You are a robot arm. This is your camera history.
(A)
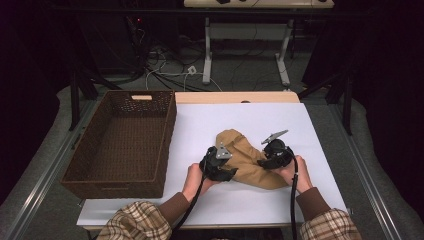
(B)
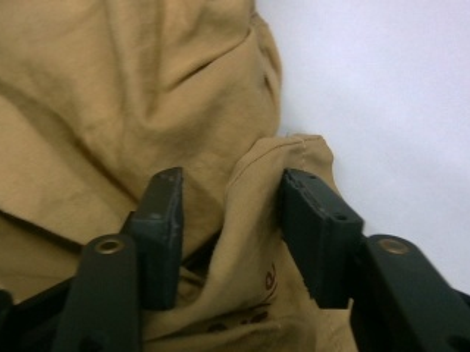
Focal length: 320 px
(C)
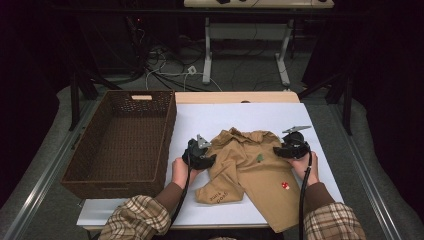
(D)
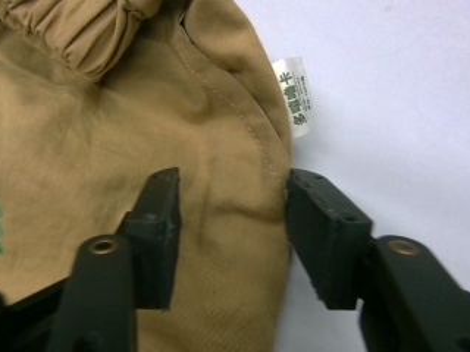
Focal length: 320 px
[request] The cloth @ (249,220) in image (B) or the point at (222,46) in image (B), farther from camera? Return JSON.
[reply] {"answer": "point at (222,46) in image (B)"}
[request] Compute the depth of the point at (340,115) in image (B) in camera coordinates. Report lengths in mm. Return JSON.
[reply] {"answer_mm": 145}
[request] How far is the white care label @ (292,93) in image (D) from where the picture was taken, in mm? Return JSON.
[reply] {"answer_mm": 116}
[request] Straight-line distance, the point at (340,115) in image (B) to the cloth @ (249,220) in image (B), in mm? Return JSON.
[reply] {"answer_mm": 82}
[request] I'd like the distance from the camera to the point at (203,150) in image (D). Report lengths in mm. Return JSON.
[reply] {"answer_mm": 112}
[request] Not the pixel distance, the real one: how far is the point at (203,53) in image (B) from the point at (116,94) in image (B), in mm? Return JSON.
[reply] {"answer_mm": 33}
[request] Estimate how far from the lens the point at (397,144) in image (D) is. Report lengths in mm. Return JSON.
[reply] {"answer_mm": 136}
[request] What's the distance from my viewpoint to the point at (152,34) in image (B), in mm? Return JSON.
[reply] {"answer_mm": 106}
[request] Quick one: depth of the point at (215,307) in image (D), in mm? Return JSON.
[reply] {"answer_mm": 94}
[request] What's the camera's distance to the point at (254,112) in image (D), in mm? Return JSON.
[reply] {"answer_mm": 113}
